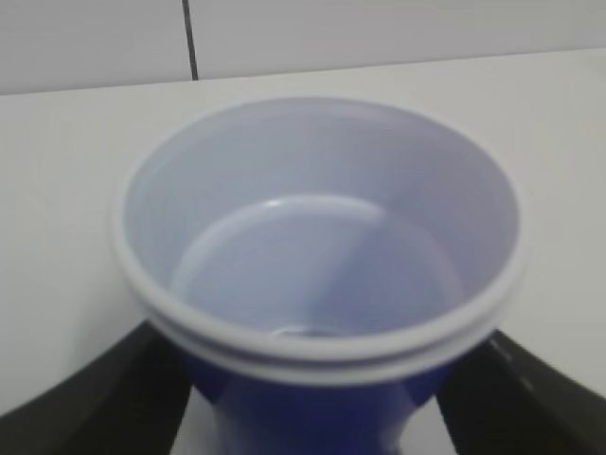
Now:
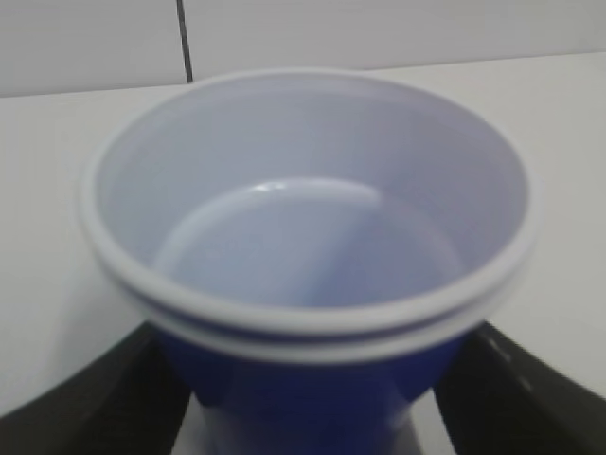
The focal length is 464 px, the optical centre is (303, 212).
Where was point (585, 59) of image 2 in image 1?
[578, 56]
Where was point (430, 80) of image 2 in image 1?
[426, 76]
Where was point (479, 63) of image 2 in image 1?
[474, 61]
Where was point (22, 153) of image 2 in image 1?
[36, 146]
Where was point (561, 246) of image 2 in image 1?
[545, 236]
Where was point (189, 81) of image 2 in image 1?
[195, 78]
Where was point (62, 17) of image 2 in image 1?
[72, 15]
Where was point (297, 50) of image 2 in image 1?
[298, 47]
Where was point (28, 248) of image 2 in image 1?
[47, 236]
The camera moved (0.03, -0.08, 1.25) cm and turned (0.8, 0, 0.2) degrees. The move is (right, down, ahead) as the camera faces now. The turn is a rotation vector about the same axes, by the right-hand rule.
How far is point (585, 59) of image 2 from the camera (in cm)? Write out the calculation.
In image 1: (578, 56)
Lens distortion: small
With the camera's turn undone = (578, 56) rotated by (-0.8, 0, -0.2) degrees = (576, 62)
Parallax in x = 576 - 585 = -9 px, too small to triangulate
Estimated depth ≈ 35.9 cm
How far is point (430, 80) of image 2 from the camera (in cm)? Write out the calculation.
In image 1: (426, 76)
Lens distortion: small
With the camera's turn undone = (426, 76) rotated by (-0.8, 0, -0.2) degrees = (425, 83)
Parallax in x = 425 - 430 = -5 px, too small to triangulate
Estimated depth ≈ 32.2 cm
